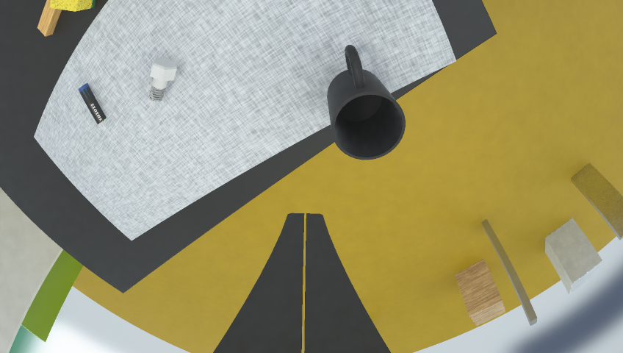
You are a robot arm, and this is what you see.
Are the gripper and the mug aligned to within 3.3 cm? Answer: no
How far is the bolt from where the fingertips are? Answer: around 26.9 cm
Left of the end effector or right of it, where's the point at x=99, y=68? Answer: left
